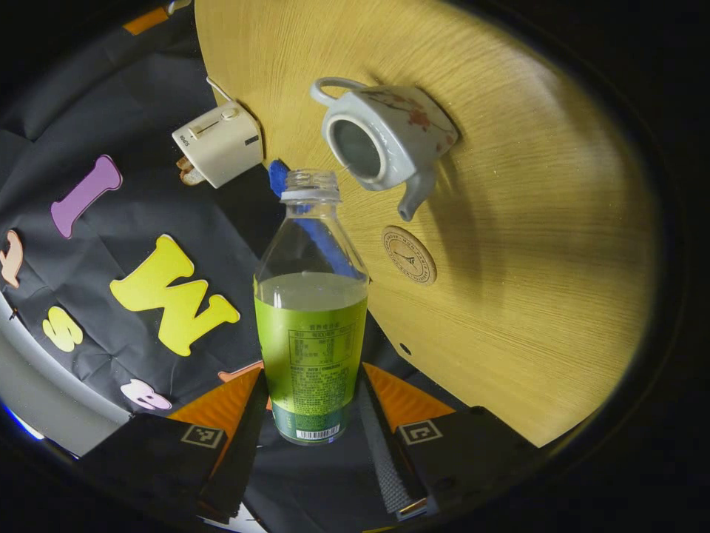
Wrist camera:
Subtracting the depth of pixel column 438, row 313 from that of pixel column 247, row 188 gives 16 centimetres.
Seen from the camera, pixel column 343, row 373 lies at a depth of 11 centimetres.
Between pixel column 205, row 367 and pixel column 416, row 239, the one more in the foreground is pixel column 416, row 239.
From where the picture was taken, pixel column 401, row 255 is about 33 centimetres away.
